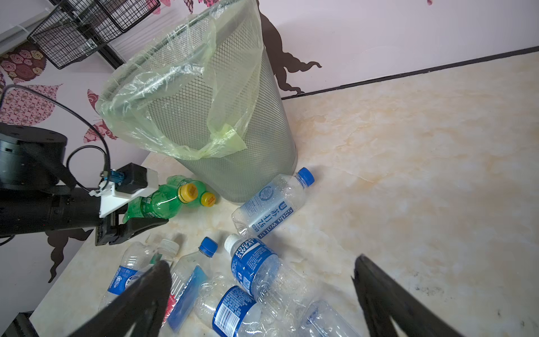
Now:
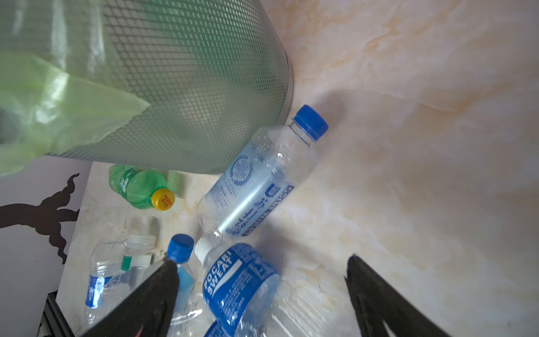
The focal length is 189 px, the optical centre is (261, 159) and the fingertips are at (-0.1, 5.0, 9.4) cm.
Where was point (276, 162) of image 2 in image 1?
[287, 191]
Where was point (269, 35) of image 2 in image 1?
[289, 131]
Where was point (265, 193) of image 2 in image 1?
[278, 206]
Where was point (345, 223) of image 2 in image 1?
[320, 234]
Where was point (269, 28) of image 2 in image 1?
[289, 130]
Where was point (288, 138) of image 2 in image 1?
[294, 181]
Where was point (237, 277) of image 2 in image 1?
[257, 249]
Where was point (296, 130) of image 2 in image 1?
[298, 178]
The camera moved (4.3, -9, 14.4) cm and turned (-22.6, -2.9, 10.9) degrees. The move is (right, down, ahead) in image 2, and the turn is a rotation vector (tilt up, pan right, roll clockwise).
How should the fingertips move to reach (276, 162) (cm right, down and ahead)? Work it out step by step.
Match in image 1: (287, 191)
Lens distortion: small, but non-square pixels can throw off triangulation
Estimated depth ≈ 17.0 cm
Right of the camera = (x − centre x) × depth ÷ focal length = (276 − 261) × 17.0 ÷ 189 = 1.3 cm
Down from the camera = (y − centre y) × depth ÷ focal length = (162 − 159) × 17.0 ÷ 189 = 0.3 cm
From the fingertips = (right, down, depth) − fingertips = (1.3, 0.3, 17.0) − (-0.1, 5.0, 9.4) = (1.4, -4.7, 7.6) cm
Would closing now pinch that exact spot? no
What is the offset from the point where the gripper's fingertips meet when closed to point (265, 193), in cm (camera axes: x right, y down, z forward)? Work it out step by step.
Match in image 1: (278, 206)
Lens distortion: small
Corrected for the turn = (278, 206) rotated by (22.6, 2.9, -10.9) degrees = (289, 126)
Disparity in y = 126 − 193 = -67 px
Pixels from centre = 126 − 159 = -33 px
Depth = (focal length × move down − pixels from centre × move ahead) ÷ disparity = (189 × (-9) − (-33) × 14.4) ÷ (-67) = (-1701 − (-475.2)) ÷ (-67) = -1225.8 ÷ (-67) = 18.3 cm
Right of the camera ≈ 0.3 cm
Down from the camera ≈ 3.0 cm
From the fingertips = (right, down, depth) − fingertips = (0.3, 3.0, 18.3) − (-0.1, 5.0, 9.4) = (0.4, -2.0, 8.9) cm
Would closing now pinch that exact spot? no
